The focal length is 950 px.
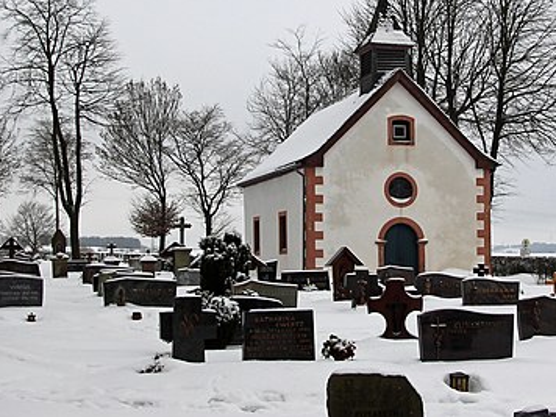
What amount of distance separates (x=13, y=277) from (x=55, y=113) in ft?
62.3

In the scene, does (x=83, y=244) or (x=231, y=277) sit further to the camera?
(x=83, y=244)

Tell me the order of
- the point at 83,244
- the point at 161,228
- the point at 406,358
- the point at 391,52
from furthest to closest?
the point at 83,244 > the point at 161,228 > the point at 391,52 > the point at 406,358

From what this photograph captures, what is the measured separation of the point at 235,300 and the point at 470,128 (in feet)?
86.3

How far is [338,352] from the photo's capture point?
12.2m

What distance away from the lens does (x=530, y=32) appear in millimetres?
37568

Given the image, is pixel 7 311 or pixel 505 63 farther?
pixel 505 63

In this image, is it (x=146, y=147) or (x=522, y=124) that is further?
(x=146, y=147)

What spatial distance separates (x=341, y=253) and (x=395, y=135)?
613cm

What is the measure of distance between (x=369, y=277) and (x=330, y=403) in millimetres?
15634

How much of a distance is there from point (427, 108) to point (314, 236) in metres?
5.97

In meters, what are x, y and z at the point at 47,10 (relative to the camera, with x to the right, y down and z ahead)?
(-8.86, -7.61, 35.72)

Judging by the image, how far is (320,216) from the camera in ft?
102

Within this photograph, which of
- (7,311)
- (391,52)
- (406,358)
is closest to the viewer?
(406,358)

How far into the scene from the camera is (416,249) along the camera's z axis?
32.1m

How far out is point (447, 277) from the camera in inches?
921

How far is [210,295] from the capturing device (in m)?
13.6

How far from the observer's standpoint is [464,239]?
106 feet

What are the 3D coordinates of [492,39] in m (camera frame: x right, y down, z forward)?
(8.64, -6.79, 38.07)

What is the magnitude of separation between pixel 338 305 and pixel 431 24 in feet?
66.8

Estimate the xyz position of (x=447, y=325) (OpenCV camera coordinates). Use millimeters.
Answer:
(2161, 1479, 12439)

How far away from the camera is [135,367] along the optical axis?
38.0 ft

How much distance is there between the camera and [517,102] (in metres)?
37.7
